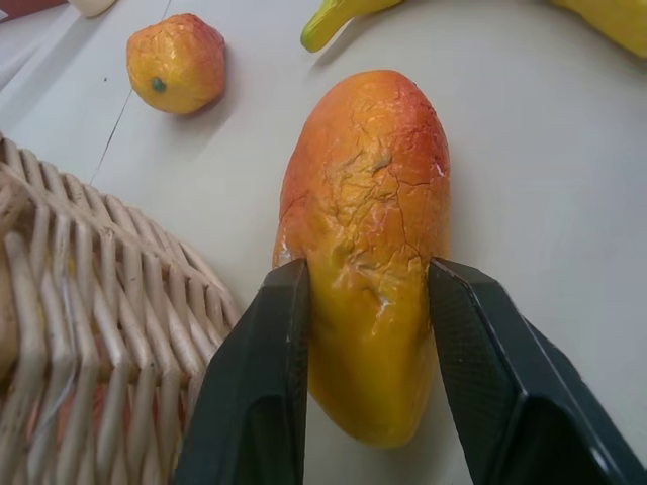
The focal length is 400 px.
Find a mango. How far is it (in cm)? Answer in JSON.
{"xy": [369, 232], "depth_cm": 9.2}
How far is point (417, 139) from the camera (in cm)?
10.4
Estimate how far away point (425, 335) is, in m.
0.091
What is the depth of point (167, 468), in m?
0.083
